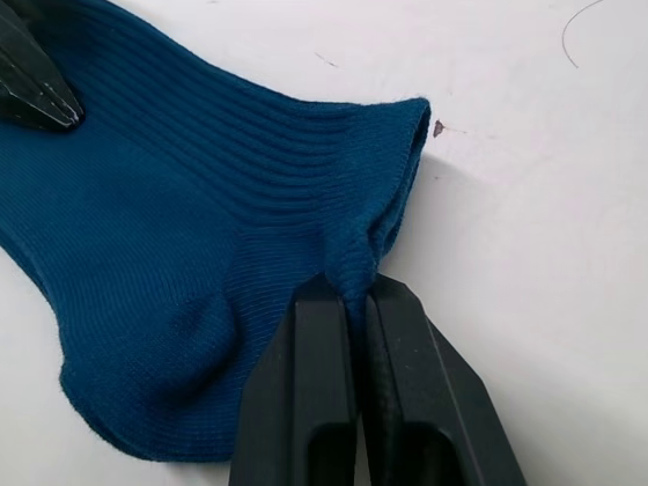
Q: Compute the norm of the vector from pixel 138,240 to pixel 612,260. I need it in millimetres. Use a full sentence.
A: The real-world distance between pixel 138,240 and pixel 612,260 is approximately 113 mm.
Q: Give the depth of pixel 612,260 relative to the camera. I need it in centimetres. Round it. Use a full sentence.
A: Pixel 612,260 lies at roughly 10 cm from the camera.
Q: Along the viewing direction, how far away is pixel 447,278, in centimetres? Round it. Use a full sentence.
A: In camera coordinates, pixel 447,278 has a depth of 10 cm.
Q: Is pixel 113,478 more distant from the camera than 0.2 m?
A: No.
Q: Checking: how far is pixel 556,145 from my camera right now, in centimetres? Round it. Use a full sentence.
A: In camera coordinates, pixel 556,145 has a depth of 12 cm.
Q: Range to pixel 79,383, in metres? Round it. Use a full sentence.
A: From where the picture was taken, pixel 79,383 is about 0.08 m away.
